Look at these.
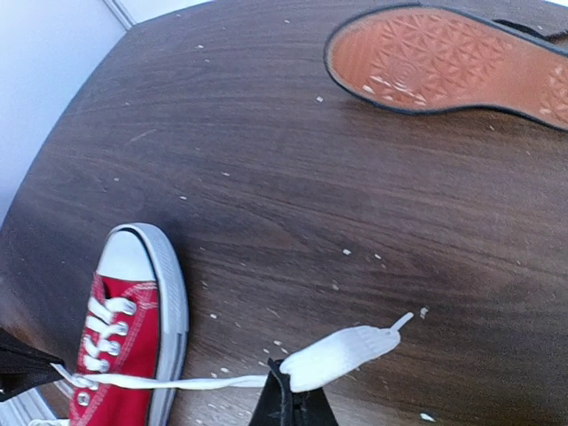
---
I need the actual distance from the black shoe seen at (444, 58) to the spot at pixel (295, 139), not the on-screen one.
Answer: The distance of the black shoe seen at (444, 58) from the spot at pixel (295, 139) is about 143 mm.
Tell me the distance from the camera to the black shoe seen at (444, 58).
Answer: The camera depth at the black shoe seen at (444, 58) is 184 mm.
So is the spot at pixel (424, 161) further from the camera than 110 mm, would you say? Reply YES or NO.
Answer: YES
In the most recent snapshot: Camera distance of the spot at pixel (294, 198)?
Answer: The z-distance from the camera to the spot at pixel (294, 198) is 235 mm.
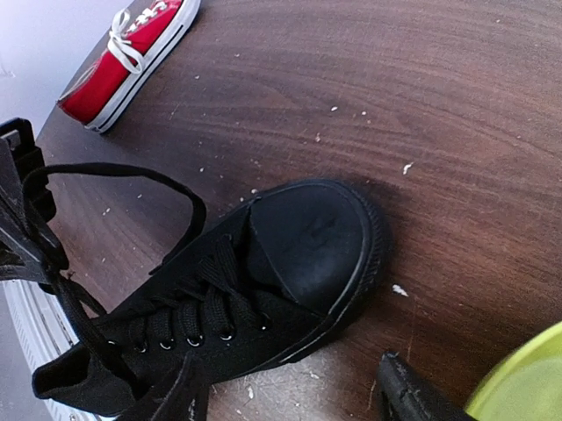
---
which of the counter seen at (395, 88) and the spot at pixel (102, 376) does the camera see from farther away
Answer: Of the counter seen at (395, 88) and the spot at pixel (102, 376), the one with the larger depth is the counter seen at (395, 88).
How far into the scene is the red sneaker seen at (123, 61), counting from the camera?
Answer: The camera's distance to the red sneaker seen at (123, 61) comes out to 281 mm.
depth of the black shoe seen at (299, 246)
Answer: Relative to the camera, the black shoe seen at (299, 246) sits at a depth of 126 mm.
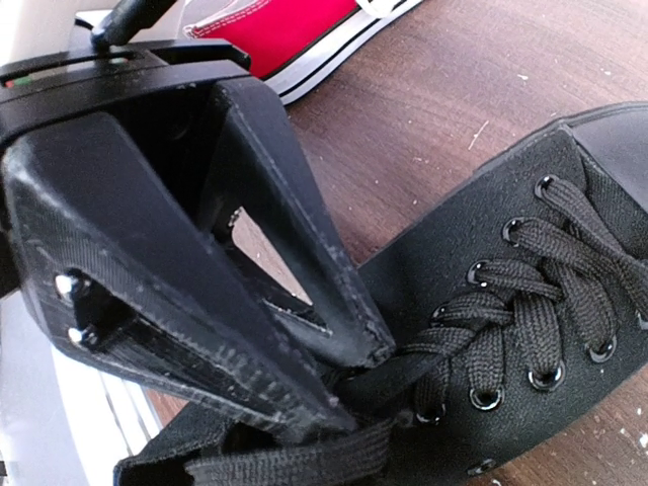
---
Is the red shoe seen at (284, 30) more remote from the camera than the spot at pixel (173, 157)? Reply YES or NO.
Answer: YES
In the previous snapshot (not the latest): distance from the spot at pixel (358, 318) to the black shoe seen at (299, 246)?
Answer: As the crow flies, the spot at pixel (358, 318) to the black shoe seen at (299, 246) is 56 mm.
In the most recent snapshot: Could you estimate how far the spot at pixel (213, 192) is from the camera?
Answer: The z-distance from the camera to the spot at pixel (213, 192) is 81 mm.
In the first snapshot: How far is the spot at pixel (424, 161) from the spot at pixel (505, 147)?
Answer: The Euclidean distance from the spot at pixel (424, 161) to the spot at pixel (505, 147) measures 74 mm.
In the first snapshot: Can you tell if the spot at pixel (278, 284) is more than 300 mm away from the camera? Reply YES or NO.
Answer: NO
